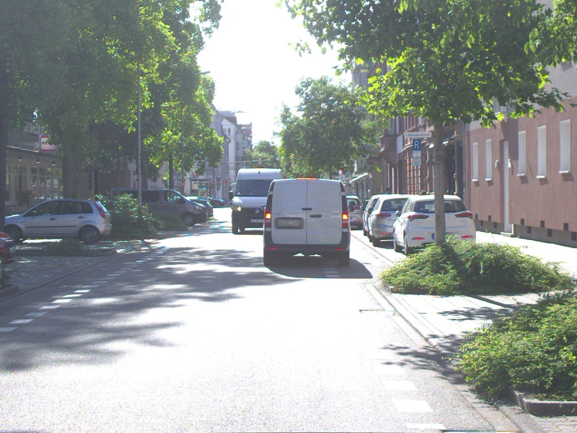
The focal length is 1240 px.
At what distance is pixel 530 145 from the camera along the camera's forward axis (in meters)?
37.4

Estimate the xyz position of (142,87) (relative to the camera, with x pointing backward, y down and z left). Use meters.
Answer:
(-40.71, -4.22, 4.80)

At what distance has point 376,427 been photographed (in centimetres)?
842

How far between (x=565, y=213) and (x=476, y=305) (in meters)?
15.9

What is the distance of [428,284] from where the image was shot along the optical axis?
19.6 metres

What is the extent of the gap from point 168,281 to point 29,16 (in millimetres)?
10347

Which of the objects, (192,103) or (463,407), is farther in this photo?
(192,103)

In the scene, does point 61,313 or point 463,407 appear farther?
point 61,313

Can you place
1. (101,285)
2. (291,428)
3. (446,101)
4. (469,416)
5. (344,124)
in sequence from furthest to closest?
(344,124) > (101,285) > (446,101) > (469,416) > (291,428)

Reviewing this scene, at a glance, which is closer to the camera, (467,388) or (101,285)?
(467,388)

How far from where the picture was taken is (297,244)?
2598cm

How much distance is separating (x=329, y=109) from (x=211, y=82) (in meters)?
6.84

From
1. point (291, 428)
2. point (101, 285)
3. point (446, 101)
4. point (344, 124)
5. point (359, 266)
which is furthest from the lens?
point (344, 124)

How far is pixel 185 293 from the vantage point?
19898 millimetres

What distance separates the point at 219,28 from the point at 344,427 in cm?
6405

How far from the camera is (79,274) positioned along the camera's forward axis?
25.7 m

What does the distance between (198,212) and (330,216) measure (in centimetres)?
3979

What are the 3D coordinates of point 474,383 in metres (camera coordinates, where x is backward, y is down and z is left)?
(-10.36, 1.40, -1.57)

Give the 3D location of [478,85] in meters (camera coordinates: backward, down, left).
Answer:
(-20.12, -2.12, -3.11)

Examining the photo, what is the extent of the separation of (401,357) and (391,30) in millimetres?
7061

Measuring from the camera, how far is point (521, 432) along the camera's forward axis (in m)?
8.38

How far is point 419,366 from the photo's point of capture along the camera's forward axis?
11.5m

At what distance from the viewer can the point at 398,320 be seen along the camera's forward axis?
15.8m
